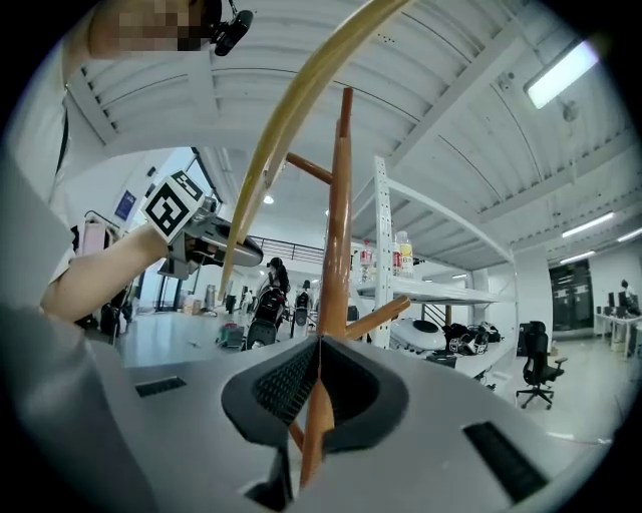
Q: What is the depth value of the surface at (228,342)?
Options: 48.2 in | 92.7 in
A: 92.7 in
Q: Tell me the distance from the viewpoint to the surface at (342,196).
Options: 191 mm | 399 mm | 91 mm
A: 191 mm
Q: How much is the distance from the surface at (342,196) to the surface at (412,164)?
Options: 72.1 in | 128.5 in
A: 72.1 in
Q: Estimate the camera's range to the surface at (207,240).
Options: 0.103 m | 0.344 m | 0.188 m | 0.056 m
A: 0.188 m
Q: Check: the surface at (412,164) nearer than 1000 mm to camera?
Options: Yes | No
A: No
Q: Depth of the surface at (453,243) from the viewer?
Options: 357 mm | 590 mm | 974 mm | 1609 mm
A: 974 mm
